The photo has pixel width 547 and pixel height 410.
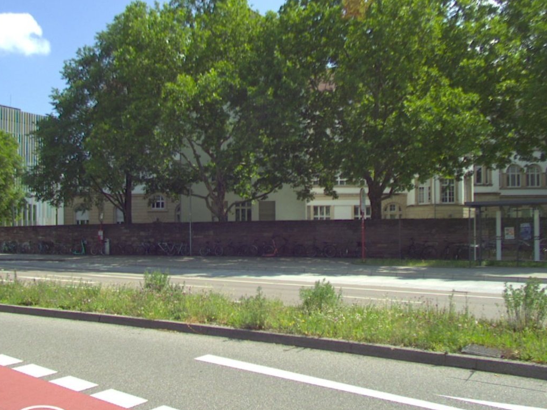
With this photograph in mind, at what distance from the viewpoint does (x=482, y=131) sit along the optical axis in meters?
22.7

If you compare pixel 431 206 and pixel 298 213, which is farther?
pixel 431 206

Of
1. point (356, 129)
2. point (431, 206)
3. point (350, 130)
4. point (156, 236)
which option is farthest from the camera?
point (431, 206)

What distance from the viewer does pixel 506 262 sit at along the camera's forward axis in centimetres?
2405

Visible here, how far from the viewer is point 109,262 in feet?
99.9

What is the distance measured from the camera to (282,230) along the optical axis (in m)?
32.8

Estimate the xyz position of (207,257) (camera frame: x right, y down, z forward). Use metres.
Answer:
(-4.33, 3.34, 34.35)

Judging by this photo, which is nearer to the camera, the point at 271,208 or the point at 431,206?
the point at 271,208

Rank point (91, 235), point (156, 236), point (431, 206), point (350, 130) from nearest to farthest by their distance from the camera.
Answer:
point (350, 130) → point (156, 236) → point (91, 235) → point (431, 206)

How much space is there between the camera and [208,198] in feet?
119

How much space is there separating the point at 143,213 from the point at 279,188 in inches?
950

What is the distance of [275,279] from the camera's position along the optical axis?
67.8ft

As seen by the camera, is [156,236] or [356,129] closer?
[356,129]

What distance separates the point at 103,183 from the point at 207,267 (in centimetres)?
1437

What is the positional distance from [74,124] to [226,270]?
21.1m

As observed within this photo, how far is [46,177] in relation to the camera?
121 feet

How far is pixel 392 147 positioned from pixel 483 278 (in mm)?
9531

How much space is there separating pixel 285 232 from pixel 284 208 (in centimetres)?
1216

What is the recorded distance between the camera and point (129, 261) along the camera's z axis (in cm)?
3182

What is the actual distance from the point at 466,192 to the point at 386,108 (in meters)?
31.3

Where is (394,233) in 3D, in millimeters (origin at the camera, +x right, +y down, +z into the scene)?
(6726, 1617, 30944)

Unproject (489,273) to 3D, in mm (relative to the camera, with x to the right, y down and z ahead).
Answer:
(7471, 2353, 19613)

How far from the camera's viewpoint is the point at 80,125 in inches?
1350
